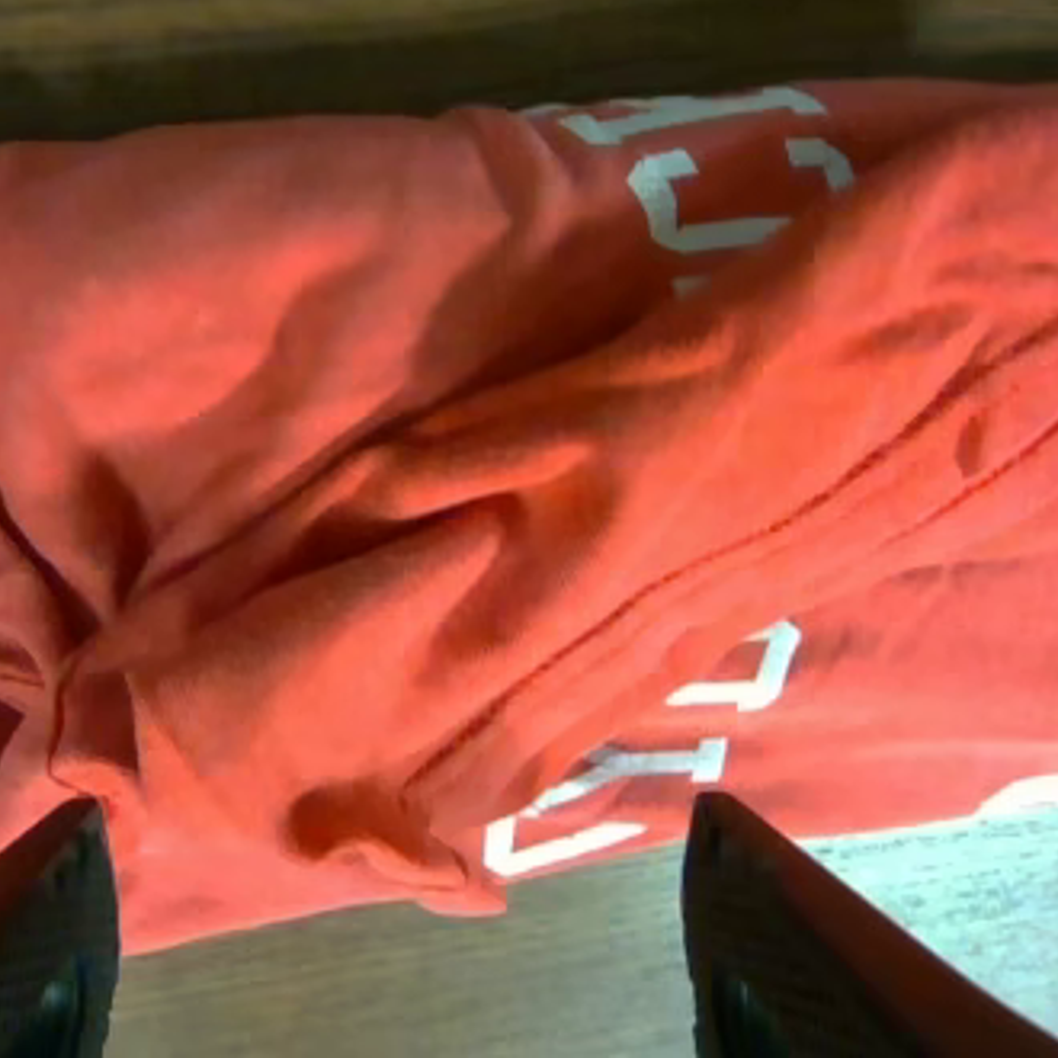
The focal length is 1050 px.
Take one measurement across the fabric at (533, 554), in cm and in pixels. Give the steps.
Real size ≈ 13.6 cm
Opposite edges: (466, 111), (579, 859)
Size in pixels = √((579 − 466)² + (859 − 111)²) = 756 px
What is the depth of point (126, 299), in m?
0.15
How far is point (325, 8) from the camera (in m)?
0.18
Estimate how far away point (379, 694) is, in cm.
15.7
